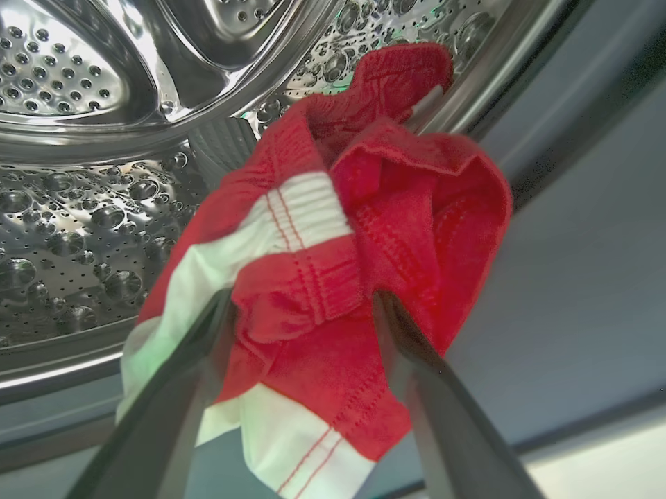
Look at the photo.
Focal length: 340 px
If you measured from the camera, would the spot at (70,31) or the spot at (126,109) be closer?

spot at (70,31)

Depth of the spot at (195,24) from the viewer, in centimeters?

28

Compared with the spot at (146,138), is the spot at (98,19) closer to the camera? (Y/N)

Y

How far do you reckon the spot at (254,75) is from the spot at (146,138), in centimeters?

12

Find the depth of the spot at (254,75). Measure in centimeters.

32

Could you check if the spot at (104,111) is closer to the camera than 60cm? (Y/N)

Y

